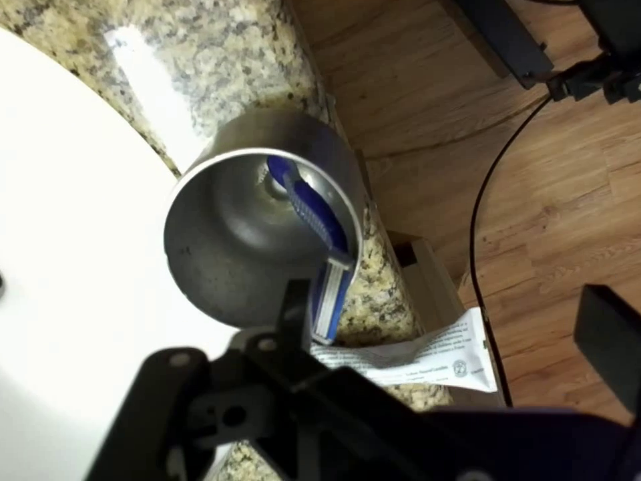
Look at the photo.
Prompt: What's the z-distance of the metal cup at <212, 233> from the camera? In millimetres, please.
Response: 252

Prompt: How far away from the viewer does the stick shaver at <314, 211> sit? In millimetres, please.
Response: 222

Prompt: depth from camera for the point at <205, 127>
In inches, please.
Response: 11.6

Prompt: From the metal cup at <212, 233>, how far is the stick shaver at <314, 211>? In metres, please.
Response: 0.060

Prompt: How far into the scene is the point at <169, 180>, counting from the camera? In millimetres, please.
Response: 311

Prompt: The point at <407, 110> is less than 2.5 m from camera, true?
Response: Yes

